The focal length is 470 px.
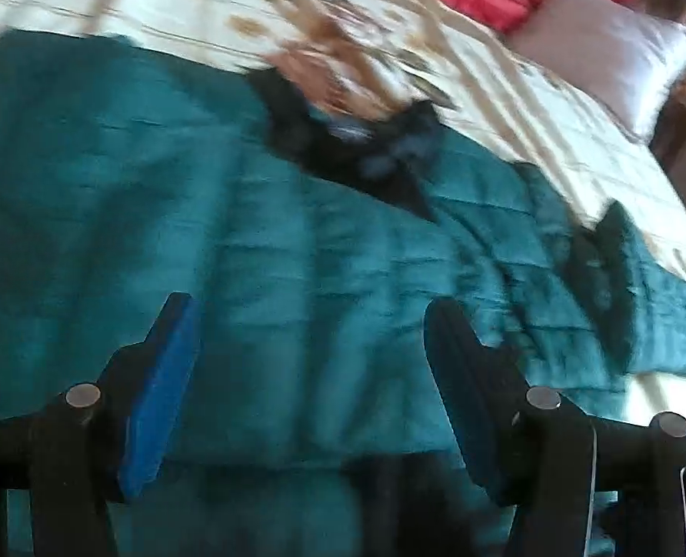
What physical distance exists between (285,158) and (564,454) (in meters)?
0.26

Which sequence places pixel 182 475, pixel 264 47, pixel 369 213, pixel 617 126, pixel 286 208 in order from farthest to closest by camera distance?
pixel 617 126, pixel 264 47, pixel 369 213, pixel 286 208, pixel 182 475

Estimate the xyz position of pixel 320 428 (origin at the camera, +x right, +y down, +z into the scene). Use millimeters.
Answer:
(-9, 66, 200)

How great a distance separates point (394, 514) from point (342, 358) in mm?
80

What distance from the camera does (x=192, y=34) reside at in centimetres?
37.3

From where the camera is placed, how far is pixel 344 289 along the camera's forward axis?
0.22 m

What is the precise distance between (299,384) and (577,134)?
634 mm

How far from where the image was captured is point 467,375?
0.296 feet

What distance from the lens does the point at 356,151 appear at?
0.32 meters

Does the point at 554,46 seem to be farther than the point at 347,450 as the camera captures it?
Yes

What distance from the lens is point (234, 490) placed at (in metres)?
0.18

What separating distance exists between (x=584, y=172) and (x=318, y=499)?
1.800ft

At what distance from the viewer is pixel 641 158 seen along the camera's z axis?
73.6 centimetres

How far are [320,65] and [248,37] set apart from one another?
0.252 ft

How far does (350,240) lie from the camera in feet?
0.78

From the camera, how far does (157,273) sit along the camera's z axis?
174mm

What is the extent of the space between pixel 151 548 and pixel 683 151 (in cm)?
151.0

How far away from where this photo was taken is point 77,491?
0.06 meters

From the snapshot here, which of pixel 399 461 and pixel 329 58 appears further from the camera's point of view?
pixel 329 58

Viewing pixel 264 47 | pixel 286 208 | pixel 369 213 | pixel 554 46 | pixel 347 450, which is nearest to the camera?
pixel 347 450

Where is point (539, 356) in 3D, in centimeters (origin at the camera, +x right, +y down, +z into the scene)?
(13.8, 5.9, 31.4)

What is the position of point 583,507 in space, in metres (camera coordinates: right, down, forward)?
(0.035, 0.035, 0.057)

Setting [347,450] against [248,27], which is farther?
[248,27]
